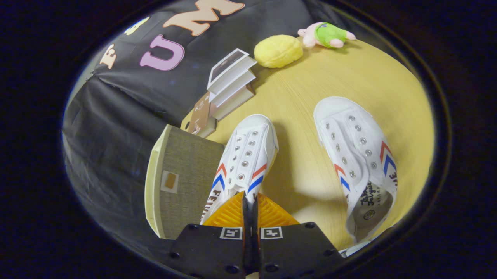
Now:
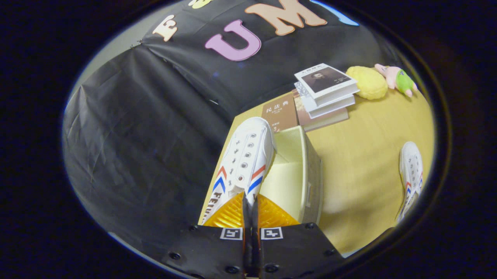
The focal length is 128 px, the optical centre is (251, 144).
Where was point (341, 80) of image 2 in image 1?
[235, 59]
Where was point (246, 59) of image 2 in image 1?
[177, 66]
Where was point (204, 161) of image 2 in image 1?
hidden
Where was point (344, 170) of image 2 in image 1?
hidden
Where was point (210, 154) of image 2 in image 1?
hidden
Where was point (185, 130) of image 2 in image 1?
[142, 144]
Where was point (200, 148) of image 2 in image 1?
hidden
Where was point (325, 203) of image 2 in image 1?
hidden
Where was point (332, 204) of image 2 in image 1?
hidden
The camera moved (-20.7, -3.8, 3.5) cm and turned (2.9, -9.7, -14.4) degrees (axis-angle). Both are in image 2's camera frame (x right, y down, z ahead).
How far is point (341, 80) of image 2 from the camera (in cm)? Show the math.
Same point in image 1: (235, 59)
Lens distortion: too large to triangulate
Depth by eye ≈ 28.1 cm
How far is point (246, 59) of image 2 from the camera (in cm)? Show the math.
Same point in image 1: (177, 66)
Lens distortion: too large to triangulate
Depth by eye ≈ 63.6 cm
